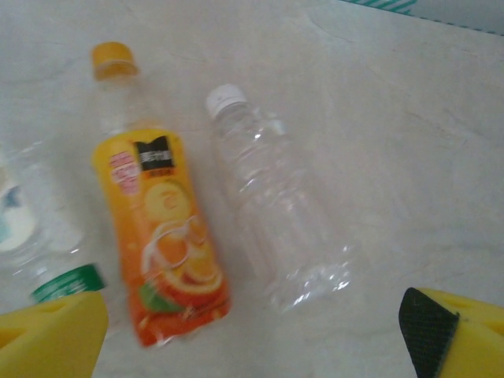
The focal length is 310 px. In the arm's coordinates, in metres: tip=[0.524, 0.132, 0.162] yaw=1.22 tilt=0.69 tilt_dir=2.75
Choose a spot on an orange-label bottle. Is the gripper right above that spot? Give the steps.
Orange-label bottle: pixel (161, 237)
Going straight down, the gripper lands at: (247, 281)
Gap right in the picture ≈ -0.050 m
Gap up in the picture ≈ 0.029 m
Picture right, in the arm's axes = (cos(yaw), sin(yaw)) = (cos(1.22), sin(1.22)) = (0.344, 0.939)
Picture up, in the arm's axes = (-sin(yaw), cos(yaw)) = (-0.939, 0.344)
Move = gap right × picture right + gap up × picture up = -0.050 × (0.344, 0.939) + 0.029 × (-0.939, 0.344) = (-0.044, -0.037) m
New position = tip + move = (0.524, 0.132) + (-0.044, -0.037) = (0.480, 0.095) m
Distance to move = √((-0.044)² + (-0.037)²) = 0.057 m
Lined up (within 0.02 m)? 0.057 ≥ 0.02, so no
